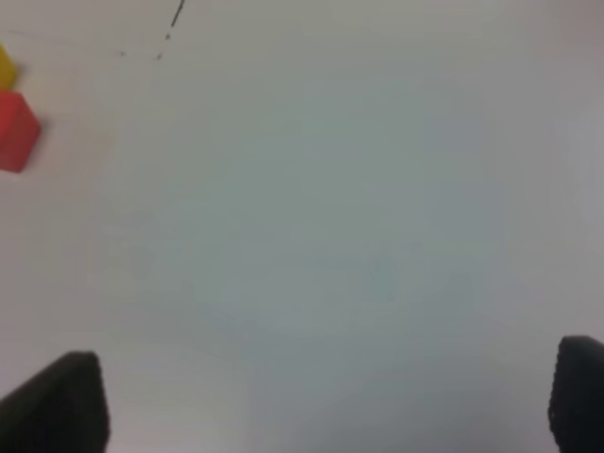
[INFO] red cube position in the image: (16, 130)
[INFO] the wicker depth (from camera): Not found
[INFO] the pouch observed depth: No pouch in view
